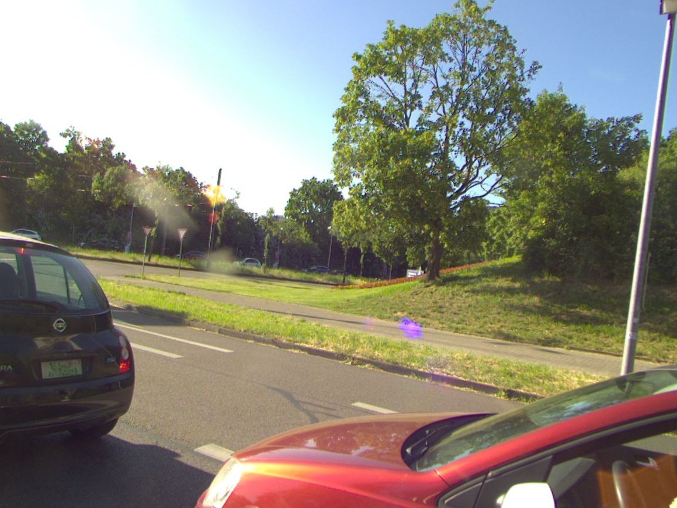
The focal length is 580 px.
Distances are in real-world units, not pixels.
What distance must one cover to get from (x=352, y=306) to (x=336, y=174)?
18.4ft

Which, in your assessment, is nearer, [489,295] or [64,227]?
[489,295]

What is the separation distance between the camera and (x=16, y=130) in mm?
70209

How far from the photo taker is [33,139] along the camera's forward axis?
70.4 metres

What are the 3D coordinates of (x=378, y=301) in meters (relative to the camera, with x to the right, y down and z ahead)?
(1.64, 1.94, 24.33)

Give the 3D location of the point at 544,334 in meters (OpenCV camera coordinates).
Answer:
(5.89, 2.23, 17.14)

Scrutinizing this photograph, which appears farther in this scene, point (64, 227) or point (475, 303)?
point (64, 227)

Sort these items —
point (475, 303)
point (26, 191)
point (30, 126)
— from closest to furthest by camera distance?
point (475, 303) → point (26, 191) → point (30, 126)

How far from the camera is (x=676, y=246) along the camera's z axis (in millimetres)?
19663

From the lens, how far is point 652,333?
16586 mm

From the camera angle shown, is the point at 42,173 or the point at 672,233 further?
the point at 42,173

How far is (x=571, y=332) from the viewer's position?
17.3 metres

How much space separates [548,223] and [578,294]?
3840 millimetres

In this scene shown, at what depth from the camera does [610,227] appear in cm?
2172

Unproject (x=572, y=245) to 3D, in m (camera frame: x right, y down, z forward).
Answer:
(8.45, -0.28, 21.88)

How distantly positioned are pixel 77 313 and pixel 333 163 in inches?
753

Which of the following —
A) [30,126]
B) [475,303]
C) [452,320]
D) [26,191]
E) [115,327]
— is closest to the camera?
[115,327]

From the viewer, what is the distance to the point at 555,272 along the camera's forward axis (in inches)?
880

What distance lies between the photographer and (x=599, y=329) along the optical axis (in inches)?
673

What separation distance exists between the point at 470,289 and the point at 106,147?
217 ft

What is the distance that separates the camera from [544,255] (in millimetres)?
22910

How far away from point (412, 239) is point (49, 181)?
55.3 metres

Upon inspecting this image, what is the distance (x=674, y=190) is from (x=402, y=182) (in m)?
10.2
